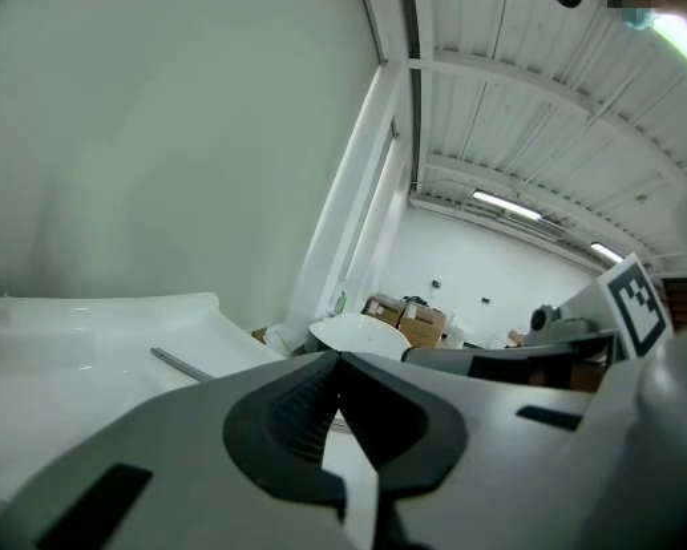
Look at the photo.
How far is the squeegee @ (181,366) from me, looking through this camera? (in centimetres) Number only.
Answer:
27
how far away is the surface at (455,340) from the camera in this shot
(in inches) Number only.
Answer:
146
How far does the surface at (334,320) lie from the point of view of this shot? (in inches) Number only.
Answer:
59
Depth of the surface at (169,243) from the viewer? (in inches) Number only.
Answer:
18
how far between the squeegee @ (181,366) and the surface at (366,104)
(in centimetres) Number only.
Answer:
167
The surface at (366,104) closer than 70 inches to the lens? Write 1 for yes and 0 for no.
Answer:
1
